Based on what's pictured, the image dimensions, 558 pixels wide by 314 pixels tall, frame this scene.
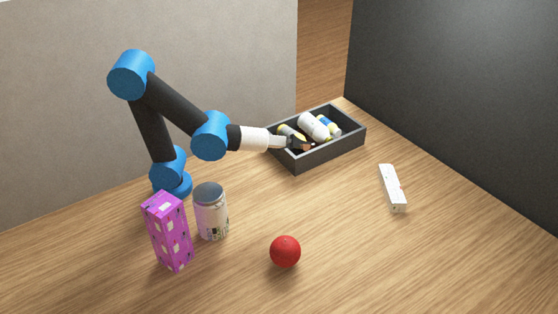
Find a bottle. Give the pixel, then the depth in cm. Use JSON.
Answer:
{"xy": [330, 126], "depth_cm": 143.6}

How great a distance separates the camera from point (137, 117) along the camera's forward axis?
1.088 m

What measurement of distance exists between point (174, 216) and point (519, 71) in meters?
0.948

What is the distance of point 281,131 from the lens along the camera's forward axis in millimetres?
1414

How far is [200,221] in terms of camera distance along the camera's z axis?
1.096 meters

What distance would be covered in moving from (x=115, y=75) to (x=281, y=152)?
0.573m

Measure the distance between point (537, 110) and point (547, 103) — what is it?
0.032 metres

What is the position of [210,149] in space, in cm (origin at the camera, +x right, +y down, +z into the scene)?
(-17.2, -2.0, 104.2)

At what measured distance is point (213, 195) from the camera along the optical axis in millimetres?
1064

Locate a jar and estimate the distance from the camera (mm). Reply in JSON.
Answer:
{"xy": [210, 210], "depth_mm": 1061}

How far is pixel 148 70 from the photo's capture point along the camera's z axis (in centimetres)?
103.6

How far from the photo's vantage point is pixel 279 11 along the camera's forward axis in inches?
67.68

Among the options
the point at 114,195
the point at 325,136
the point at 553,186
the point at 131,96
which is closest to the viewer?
the point at 131,96

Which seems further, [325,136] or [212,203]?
[325,136]

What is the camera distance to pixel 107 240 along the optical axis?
1149 mm

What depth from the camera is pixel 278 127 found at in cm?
144.8

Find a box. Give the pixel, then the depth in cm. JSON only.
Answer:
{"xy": [392, 188], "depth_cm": 123.8}

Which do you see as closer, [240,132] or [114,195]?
[240,132]

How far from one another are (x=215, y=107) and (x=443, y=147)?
93.8 centimetres

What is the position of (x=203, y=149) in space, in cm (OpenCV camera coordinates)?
(-18.9, -1.8, 104.4)
